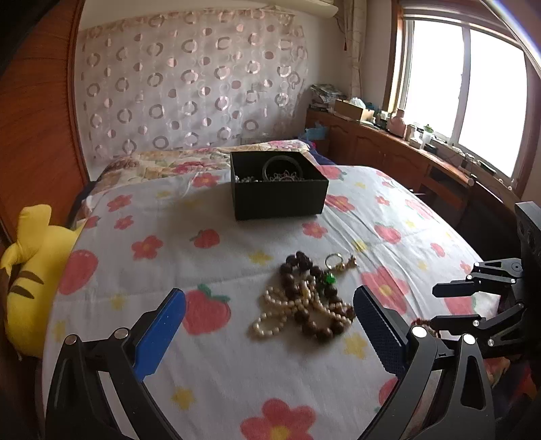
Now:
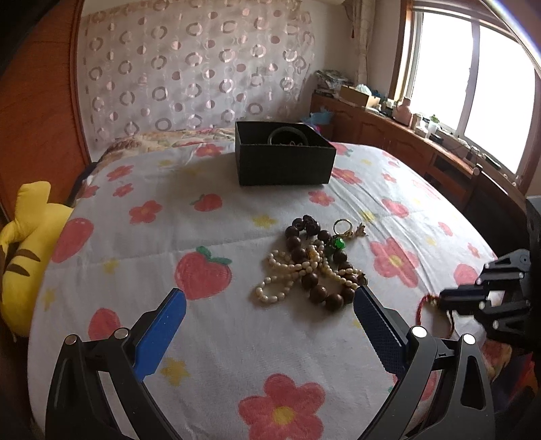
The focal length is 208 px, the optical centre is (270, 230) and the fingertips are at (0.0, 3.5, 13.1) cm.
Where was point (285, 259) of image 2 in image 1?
[280, 295]
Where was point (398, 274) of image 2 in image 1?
[387, 303]
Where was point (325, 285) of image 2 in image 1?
[316, 320]
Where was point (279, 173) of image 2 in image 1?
[273, 207]
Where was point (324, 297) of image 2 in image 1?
[315, 331]
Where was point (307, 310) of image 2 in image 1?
[300, 342]
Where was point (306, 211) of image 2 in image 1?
[299, 245]
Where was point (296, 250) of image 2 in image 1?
[289, 288]
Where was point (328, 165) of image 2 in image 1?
[320, 197]
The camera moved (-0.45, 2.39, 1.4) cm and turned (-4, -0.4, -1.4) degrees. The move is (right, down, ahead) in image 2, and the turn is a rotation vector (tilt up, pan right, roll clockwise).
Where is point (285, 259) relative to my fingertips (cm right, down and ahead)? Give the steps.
In image 1: (280, 295)
Lens distortion: too large to triangulate
Depth by eye ≈ 18.5 cm
Right of the camera = (x - centre x) * depth / focal length = (285 - 270) * 18.5 / 208 = 1.3 cm
Down from the camera = (y - centre y) * depth / focal length = (259 - 230) * 18.5 / 208 = 2.6 cm
Offset = (right, down, depth) - fingertips = (1.3, 2.6, 18.5) - (0.0, 3.5, 13.1) = (1.3, -0.9, 5.4) cm
Between the fingers? no
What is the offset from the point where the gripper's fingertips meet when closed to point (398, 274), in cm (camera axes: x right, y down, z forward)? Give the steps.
In image 1: (387, 303)
Lens distortion: too large to triangulate
Depth by eye ≈ 18.3 cm
Right of the camera ≈ 13.3 cm
Down from the camera ≈ 4.6 cm
Offset = (right, down, depth) - fingertips = (13.3, 4.6, 18.3) - (0.0, 3.5, 13.1) = (13.3, 1.1, 5.2) cm
Between the fingers? no
